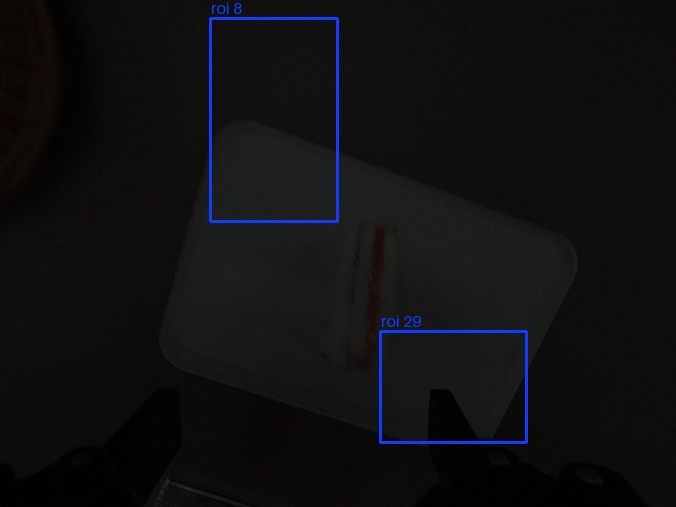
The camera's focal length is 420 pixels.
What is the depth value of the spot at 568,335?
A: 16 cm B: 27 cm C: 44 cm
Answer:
C
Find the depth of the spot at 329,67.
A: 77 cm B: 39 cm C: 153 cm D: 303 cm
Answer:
B
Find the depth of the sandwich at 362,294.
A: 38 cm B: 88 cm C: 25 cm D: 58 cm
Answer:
A
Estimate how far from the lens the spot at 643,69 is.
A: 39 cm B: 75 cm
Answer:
A
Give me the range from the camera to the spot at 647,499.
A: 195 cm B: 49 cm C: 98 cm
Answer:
B
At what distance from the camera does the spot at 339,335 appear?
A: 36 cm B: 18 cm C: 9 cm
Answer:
A
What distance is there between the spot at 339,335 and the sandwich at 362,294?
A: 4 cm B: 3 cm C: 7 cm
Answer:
A
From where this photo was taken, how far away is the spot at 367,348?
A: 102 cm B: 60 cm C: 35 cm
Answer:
C
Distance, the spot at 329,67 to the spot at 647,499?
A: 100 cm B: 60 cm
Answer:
B
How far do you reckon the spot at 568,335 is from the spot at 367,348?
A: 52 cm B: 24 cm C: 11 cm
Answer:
B
